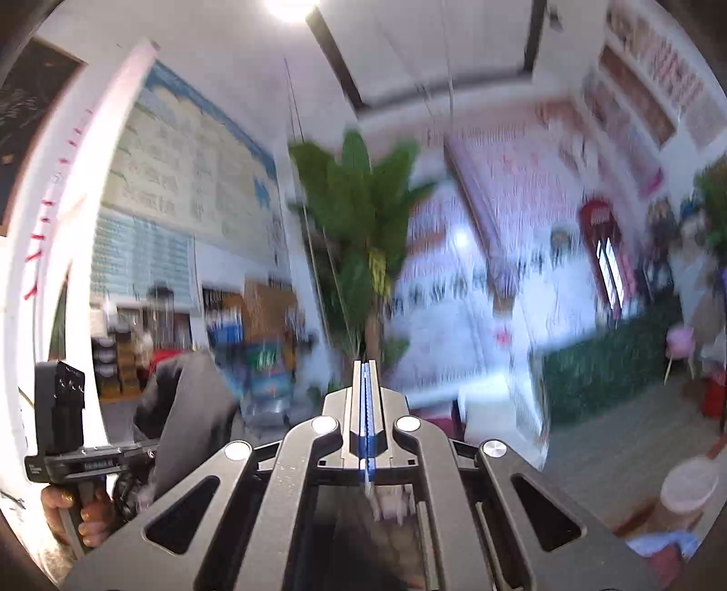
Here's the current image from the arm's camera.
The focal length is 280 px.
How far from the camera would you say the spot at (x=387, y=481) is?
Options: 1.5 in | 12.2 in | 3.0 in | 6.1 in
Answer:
3.0 in
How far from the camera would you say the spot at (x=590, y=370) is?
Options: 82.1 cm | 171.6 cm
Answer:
171.6 cm
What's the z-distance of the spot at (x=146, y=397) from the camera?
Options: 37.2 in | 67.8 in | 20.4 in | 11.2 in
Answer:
11.2 in
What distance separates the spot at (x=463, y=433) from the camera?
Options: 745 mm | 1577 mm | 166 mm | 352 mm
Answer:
1577 mm
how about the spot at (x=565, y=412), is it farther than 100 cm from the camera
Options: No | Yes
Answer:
Yes
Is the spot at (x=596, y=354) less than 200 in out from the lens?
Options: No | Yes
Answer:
Yes
